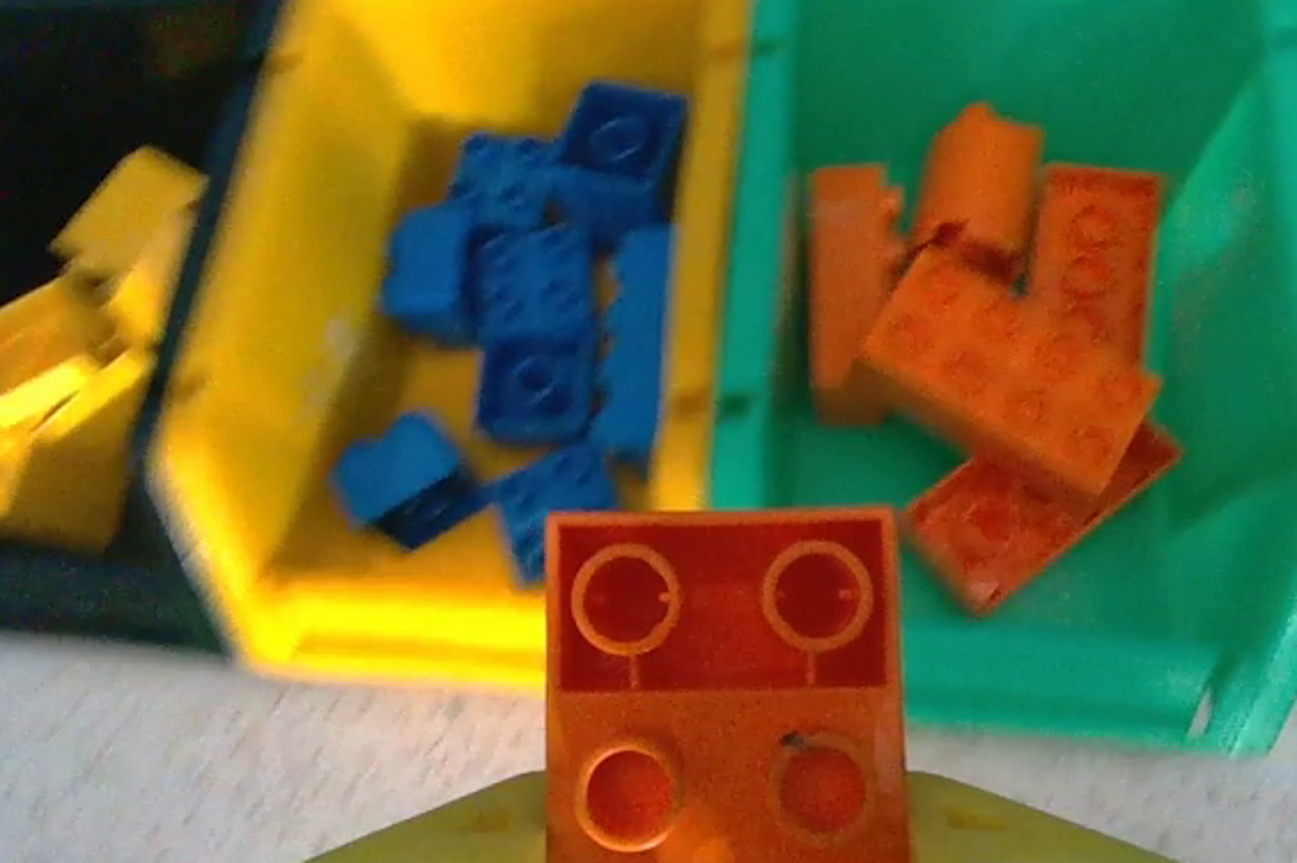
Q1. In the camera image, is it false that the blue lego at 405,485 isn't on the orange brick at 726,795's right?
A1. No.

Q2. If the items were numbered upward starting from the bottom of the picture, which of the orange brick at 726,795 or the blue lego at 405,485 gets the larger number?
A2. The blue lego.

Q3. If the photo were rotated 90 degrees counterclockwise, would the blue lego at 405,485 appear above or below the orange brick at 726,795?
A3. Below.

